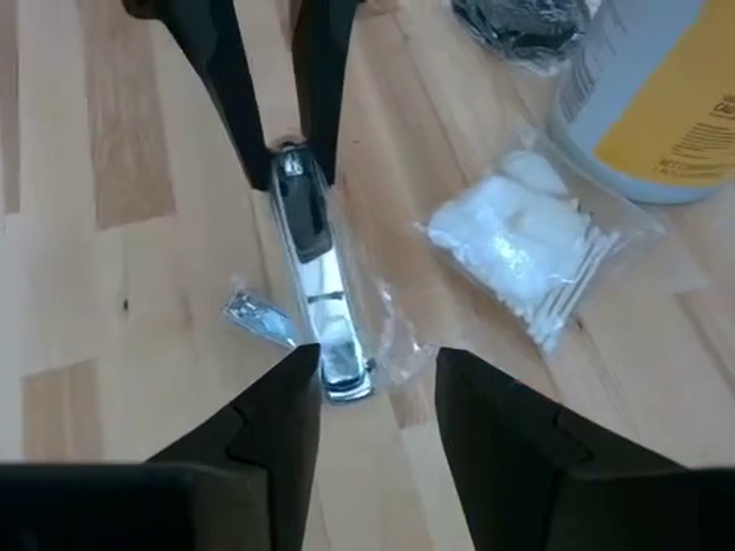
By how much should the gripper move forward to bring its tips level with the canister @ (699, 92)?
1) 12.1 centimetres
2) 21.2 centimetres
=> 1
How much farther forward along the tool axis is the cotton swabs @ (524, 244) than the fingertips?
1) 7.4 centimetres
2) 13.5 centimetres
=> 2
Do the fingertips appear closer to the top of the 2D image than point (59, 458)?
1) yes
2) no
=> 1
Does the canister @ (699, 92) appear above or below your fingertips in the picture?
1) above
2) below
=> 1
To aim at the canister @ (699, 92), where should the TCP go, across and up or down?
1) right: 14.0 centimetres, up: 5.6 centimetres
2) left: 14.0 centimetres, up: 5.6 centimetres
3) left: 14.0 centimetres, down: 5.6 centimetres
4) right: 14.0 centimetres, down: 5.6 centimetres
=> 1
